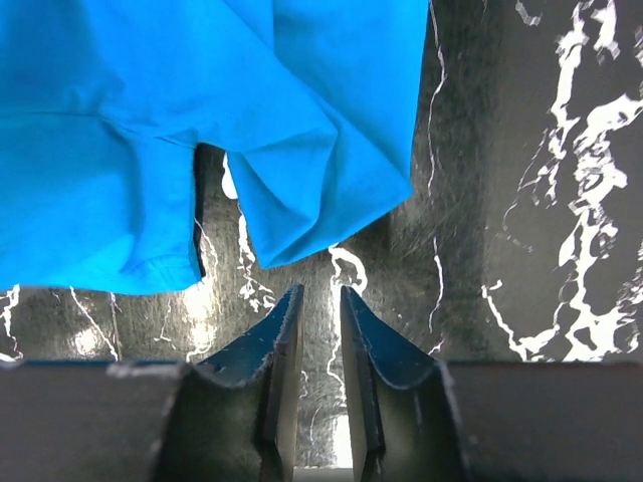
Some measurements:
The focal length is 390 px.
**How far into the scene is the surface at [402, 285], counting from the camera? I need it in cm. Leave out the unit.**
21

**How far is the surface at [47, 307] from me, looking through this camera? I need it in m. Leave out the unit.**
0.22

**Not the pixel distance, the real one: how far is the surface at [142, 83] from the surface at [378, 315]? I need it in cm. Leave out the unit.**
16

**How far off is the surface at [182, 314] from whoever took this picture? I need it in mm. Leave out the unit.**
219

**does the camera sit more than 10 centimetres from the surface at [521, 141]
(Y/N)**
Y.

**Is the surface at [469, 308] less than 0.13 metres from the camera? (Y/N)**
N.

